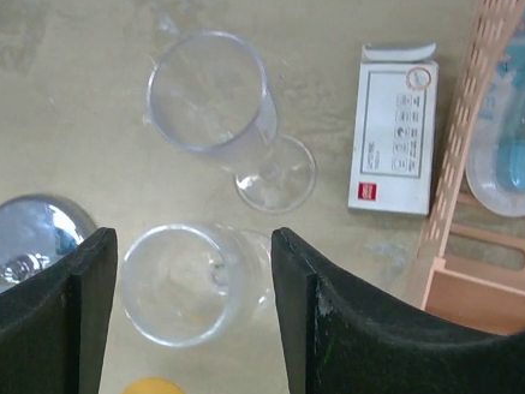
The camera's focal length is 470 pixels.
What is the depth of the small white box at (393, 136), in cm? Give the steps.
Real span ≈ 12.6 cm
Endpoints: (388, 211), (401, 45)
Apparent span = √((401 - 388)² + (211 - 45)²) = 167 px
Distance from the camera = focal length × real span / apparent span = 470 × 12.6 / 167 = 35.5 cm
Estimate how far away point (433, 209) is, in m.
0.340
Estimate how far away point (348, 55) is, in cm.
39.6
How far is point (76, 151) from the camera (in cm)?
46.0
